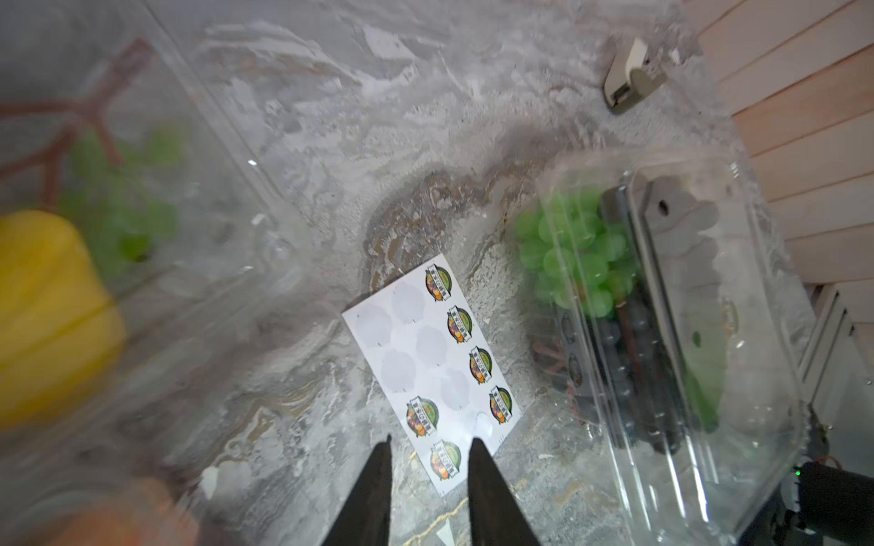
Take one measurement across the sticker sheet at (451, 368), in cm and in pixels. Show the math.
Real span ≈ 7.1 cm
Opposite edges: (390, 402), (490, 348)
Span in the image = √((490 - 390)² + (402 - 348)²) = 114 px
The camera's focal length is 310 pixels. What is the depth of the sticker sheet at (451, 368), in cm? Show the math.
Depth = focal length × real span / span in the image = 310 × 7.1 / 114 = 19.3 cm
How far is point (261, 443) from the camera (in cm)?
14.9
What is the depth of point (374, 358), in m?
0.174
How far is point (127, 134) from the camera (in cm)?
14.3
